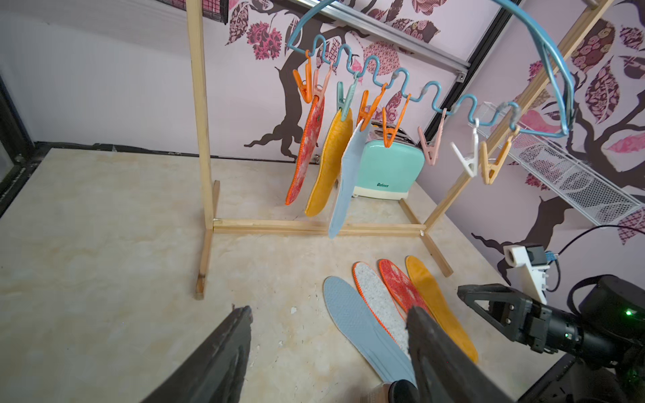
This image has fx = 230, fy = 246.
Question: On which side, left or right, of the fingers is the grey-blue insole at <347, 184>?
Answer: right

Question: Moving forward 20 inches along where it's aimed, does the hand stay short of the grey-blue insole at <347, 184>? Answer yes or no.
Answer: no

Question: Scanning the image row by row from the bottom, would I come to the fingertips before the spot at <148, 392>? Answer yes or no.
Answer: no

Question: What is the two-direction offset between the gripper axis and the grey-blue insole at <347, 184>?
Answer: right 1.7 inches / down 3.7 inches

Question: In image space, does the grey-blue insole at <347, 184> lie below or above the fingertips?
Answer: above

